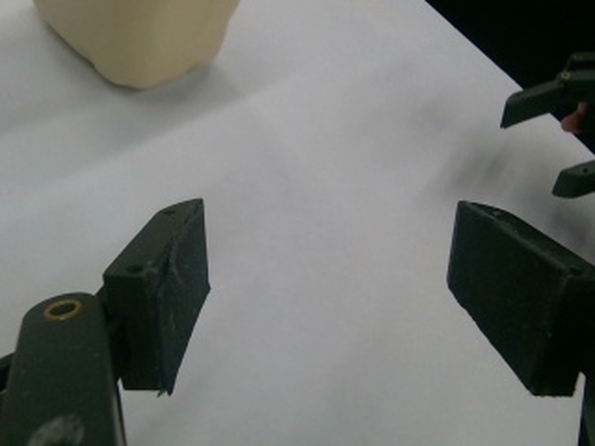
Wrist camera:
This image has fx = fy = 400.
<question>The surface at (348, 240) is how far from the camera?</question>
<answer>23.1 centimetres</answer>
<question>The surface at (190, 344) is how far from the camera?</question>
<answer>16.3 centimetres</answer>
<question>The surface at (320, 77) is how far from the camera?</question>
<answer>30.1 centimetres</answer>
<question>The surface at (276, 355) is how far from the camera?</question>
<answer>17.7 centimetres</answer>
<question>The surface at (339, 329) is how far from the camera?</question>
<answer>19.9 centimetres</answer>
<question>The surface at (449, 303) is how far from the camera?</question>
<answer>24.1 centimetres</answer>
